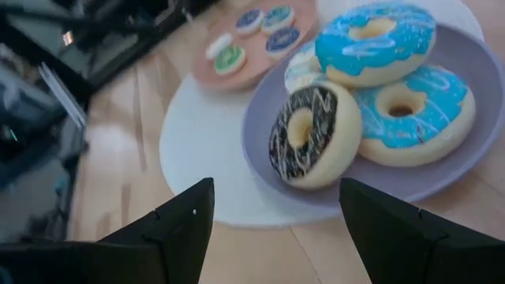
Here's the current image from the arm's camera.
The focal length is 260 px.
Would a student be correct in claiming the camera is closer to the light blue donut located at (346, 54) than to the dark blue donut located at (285, 36)? Yes.
Flicking between left and right images of a stereo camera here, which would appear to jump more: the dark blue donut located at (285, 36) or the light blue donut located at (346, 54)? The light blue donut.
Is the light blue donut located at (346, 54) closest to the left or right edge of the photo? Right.
